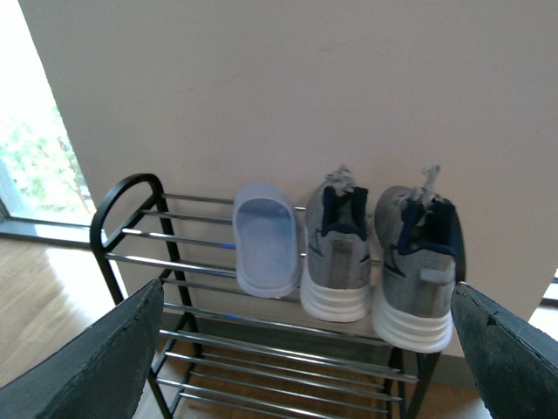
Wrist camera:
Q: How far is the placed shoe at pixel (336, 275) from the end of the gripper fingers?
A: About 28.9 cm
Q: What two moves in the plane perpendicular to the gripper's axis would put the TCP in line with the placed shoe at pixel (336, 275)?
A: 5.4 cm right; 18.0 cm down
